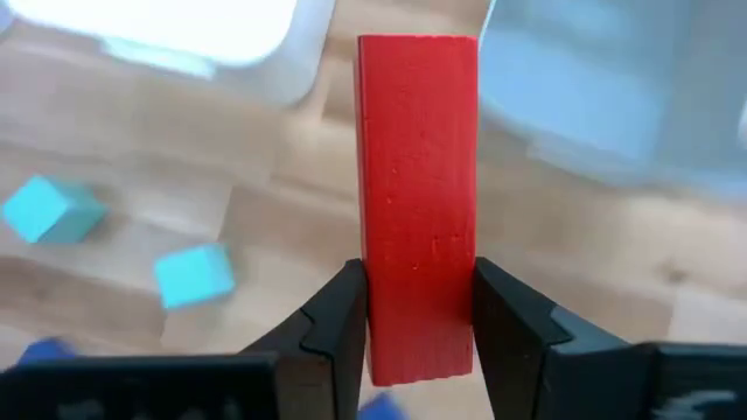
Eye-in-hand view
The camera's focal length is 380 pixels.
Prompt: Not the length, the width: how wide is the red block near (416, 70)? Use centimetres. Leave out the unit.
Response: 2.9

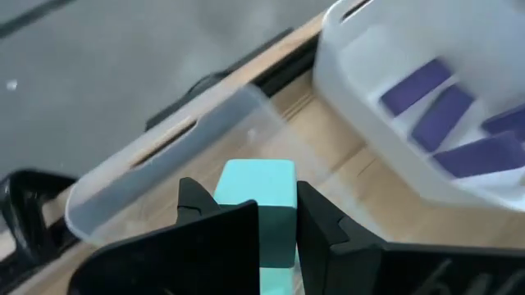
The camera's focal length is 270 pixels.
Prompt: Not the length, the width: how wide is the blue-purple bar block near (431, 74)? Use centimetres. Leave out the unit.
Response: 2.4

